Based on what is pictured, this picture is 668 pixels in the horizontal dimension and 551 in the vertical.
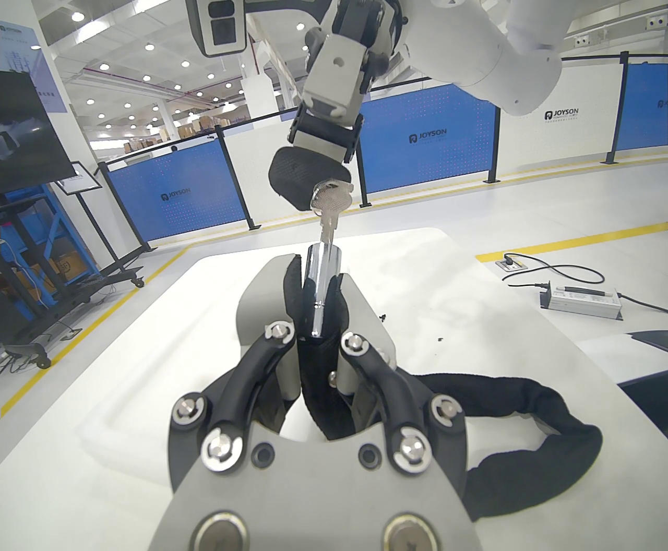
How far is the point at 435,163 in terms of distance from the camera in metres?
2.731

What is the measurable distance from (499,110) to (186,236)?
390.9cm

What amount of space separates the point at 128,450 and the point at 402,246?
506 millimetres

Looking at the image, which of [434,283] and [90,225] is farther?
[90,225]

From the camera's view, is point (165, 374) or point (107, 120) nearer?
point (165, 374)

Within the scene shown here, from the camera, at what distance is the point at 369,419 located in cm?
8.1

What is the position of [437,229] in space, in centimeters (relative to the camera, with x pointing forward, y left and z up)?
(55.4, -26.3, 11.3)

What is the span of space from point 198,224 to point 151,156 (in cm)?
92.7

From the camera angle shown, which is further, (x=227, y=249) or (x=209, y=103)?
(x=209, y=103)

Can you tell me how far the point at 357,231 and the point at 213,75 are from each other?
4808 mm

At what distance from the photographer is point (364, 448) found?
61 mm

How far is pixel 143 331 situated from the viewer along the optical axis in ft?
1.275

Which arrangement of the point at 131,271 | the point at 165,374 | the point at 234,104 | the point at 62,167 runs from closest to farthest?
the point at 165,374 → the point at 62,167 → the point at 131,271 → the point at 234,104

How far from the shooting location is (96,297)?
7.441ft

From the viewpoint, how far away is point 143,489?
0.186 metres

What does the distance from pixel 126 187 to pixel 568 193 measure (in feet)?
15.389

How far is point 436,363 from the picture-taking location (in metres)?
0.253

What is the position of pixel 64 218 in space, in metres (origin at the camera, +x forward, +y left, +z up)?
(2.272, 2.486, 0.605)

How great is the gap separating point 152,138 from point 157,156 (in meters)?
2.877

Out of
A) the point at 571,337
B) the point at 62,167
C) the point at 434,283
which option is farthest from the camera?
the point at 62,167

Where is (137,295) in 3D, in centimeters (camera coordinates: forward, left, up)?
(210.6, 157.2, -12.7)

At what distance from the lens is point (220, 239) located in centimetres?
311.1

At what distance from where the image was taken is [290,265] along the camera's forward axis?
0.395 feet
